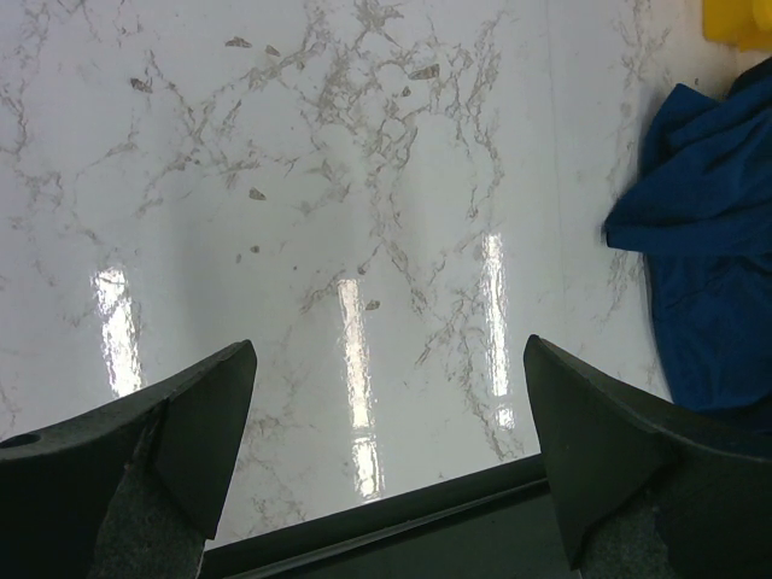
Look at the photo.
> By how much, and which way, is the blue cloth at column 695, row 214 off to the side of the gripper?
Roughly 0.260 m right.
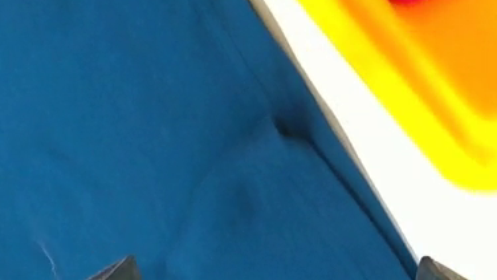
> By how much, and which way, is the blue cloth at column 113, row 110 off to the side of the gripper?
Roughly 0.091 m left.
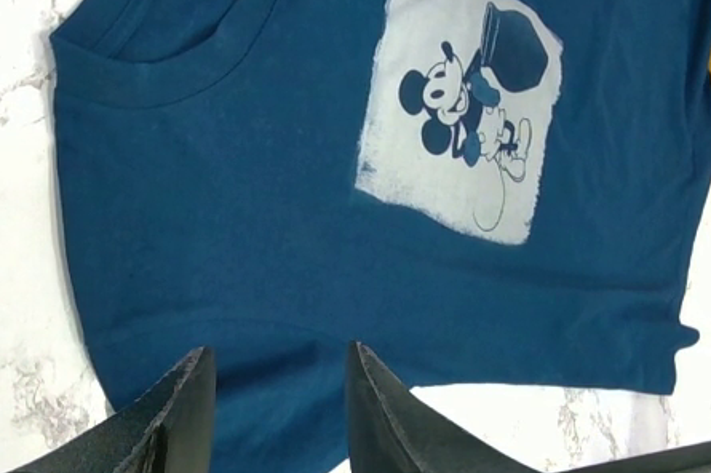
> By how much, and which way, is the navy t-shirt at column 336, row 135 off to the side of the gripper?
Roughly 0.034 m right.
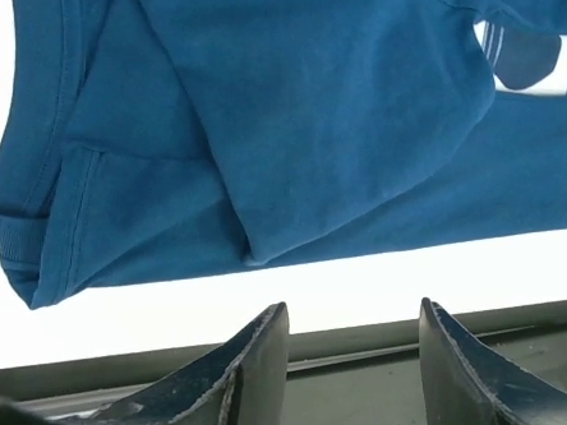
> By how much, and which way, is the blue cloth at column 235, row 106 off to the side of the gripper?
Roughly 0.061 m left.
